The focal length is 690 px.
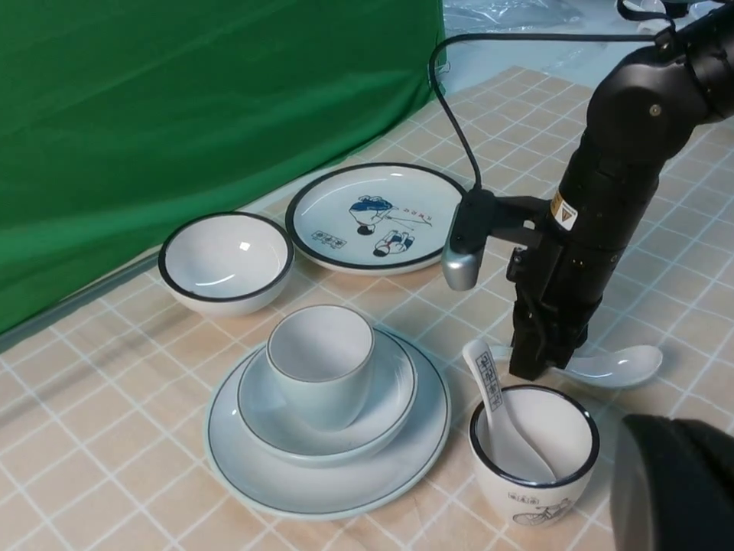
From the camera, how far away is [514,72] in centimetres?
97.4

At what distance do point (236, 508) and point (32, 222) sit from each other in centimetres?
31.7

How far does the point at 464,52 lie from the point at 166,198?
0.547m

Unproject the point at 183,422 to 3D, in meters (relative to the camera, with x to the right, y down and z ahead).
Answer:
(-0.139, 0.111, 0.533)

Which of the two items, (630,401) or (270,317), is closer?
(630,401)

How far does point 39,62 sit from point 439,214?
37.7cm

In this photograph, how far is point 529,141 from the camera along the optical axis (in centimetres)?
82.9

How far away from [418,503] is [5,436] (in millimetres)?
313

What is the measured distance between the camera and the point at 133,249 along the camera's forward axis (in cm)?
68.6

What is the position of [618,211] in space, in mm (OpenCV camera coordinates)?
(154, -39, 415)

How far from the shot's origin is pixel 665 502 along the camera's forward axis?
77 millimetres

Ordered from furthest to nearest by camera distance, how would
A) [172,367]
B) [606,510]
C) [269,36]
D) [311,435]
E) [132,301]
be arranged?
1. [269,36]
2. [132,301]
3. [172,367]
4. [311,435]
5. [606,510]

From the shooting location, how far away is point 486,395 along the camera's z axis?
16.63 inches

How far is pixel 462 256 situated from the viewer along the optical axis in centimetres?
44.7

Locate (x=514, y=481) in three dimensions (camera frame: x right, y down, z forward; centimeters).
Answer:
(8.3, 11.7, 38.6)

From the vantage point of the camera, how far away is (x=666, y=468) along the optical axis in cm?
8.3

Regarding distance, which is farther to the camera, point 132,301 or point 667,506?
point 132,301

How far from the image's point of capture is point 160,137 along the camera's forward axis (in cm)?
66.5

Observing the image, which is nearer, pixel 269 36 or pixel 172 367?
pixel 172 367

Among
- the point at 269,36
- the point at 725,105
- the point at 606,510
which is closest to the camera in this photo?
the point at 725,105

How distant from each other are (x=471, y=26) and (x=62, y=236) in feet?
2.436

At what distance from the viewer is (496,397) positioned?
0.427 m

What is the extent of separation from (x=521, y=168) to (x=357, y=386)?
0.421 meters
